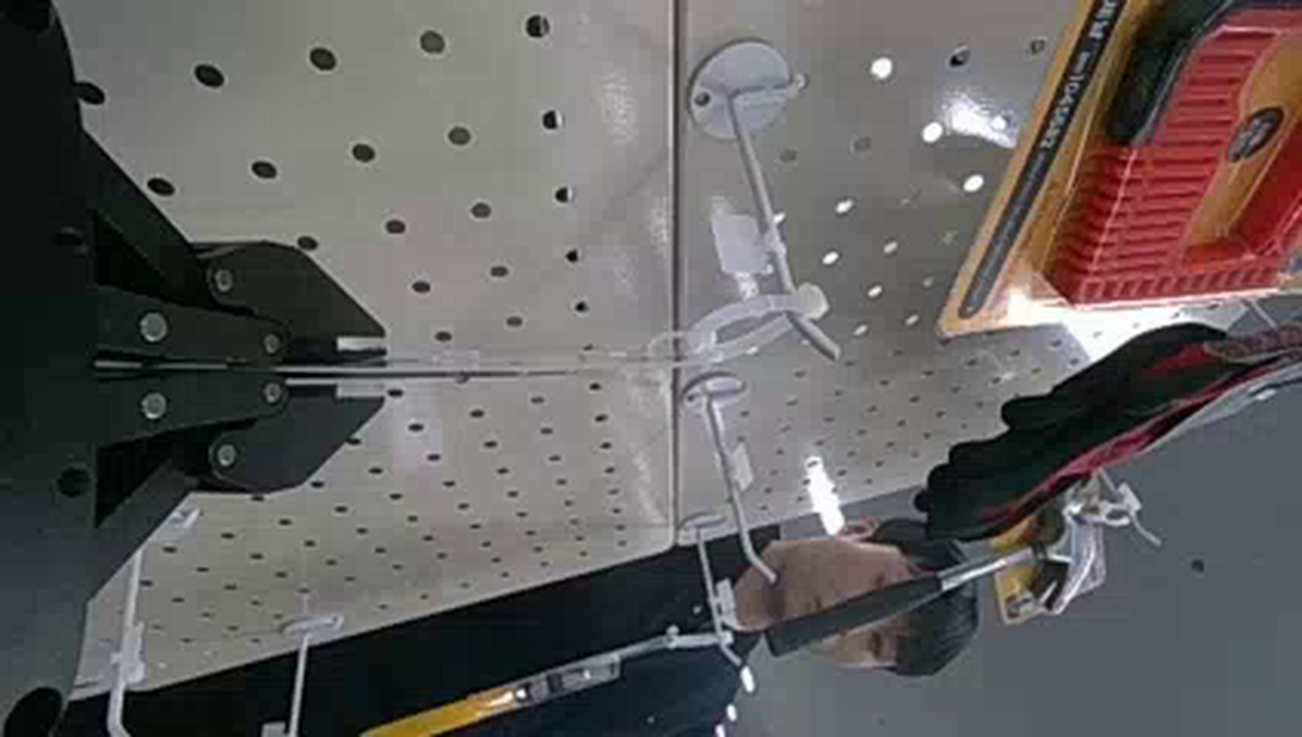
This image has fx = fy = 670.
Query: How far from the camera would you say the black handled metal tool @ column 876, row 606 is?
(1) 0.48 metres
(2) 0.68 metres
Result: (1)
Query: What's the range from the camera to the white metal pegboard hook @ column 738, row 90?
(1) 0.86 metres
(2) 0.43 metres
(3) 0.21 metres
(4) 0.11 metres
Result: (3)
